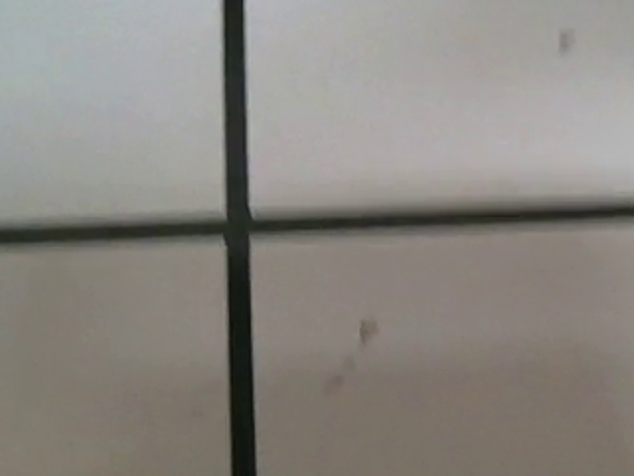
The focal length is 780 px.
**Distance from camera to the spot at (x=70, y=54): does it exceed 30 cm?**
no

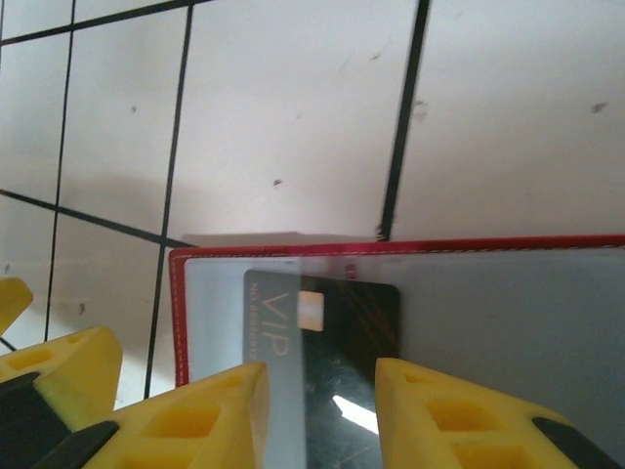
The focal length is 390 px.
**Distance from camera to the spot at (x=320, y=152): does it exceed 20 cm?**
no

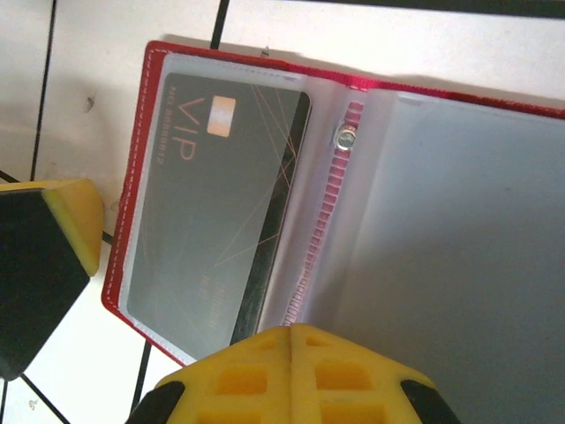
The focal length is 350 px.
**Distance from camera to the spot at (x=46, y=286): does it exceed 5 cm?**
yes

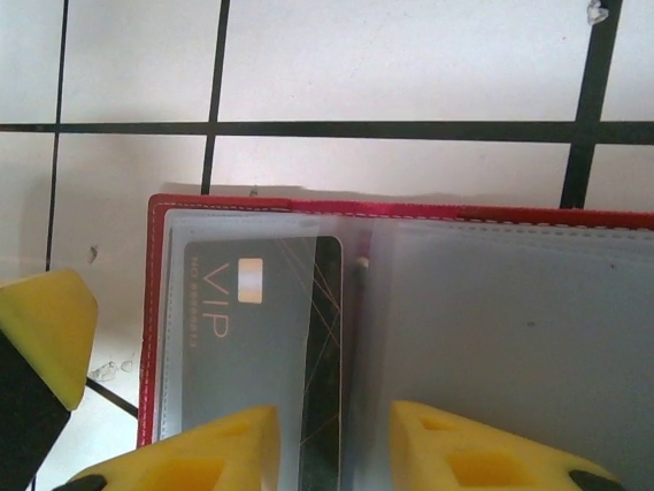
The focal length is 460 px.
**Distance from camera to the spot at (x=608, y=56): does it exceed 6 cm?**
yes

